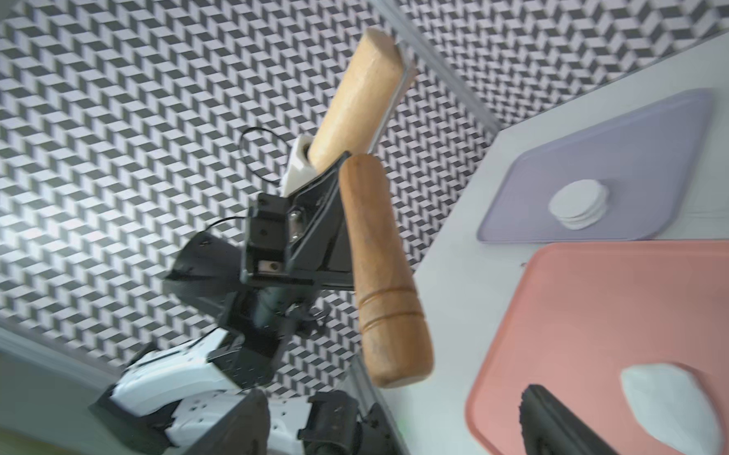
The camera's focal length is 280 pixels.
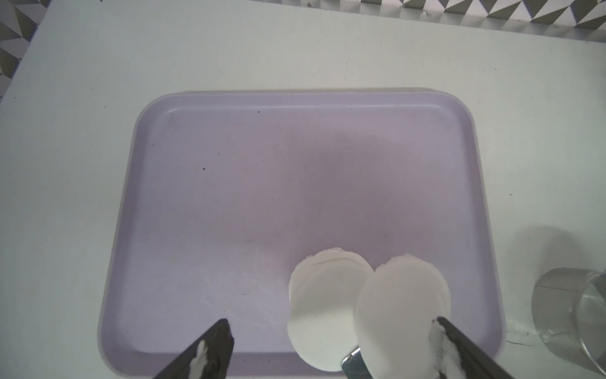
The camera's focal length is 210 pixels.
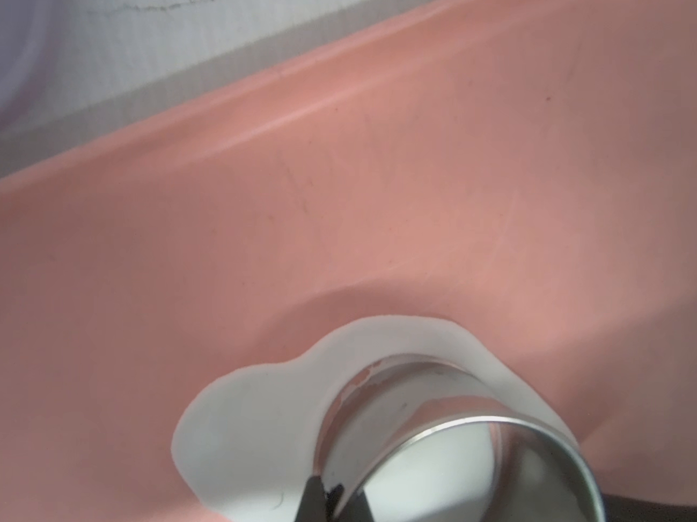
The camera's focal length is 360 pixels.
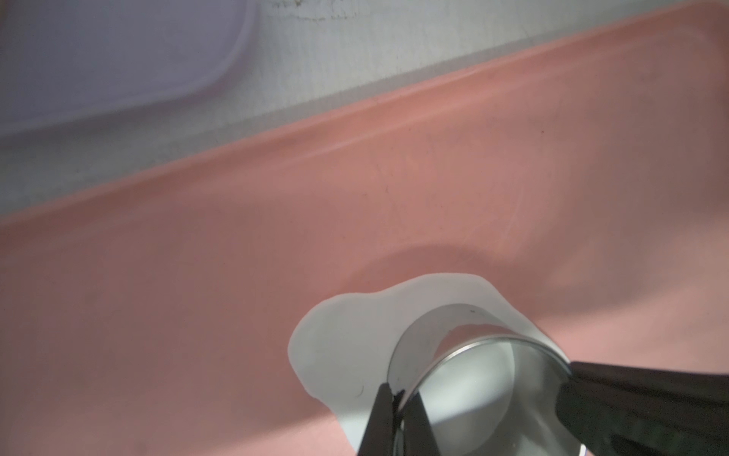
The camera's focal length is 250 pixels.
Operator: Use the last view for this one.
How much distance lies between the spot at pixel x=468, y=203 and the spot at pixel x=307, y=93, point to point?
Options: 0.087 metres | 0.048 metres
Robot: 0.087 metres
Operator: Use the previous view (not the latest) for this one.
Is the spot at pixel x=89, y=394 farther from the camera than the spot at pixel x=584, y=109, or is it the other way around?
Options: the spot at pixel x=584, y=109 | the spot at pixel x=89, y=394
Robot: the spot at pixel x=584, y=109
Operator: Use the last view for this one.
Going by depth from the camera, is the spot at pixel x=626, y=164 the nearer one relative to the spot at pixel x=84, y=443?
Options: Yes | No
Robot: No
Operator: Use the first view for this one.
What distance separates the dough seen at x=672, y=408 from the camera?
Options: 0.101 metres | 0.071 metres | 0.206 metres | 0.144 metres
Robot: 0.206 metres
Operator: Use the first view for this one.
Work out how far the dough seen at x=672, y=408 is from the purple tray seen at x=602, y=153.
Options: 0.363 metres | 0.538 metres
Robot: 0.363 metres
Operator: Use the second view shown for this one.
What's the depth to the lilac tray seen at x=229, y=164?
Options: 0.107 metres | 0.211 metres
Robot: 0.211 metres
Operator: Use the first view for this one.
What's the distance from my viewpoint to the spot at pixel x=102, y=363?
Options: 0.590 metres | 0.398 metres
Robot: 0.590 metres
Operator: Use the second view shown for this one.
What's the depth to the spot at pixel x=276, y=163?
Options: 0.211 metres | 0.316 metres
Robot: 0.211 metres
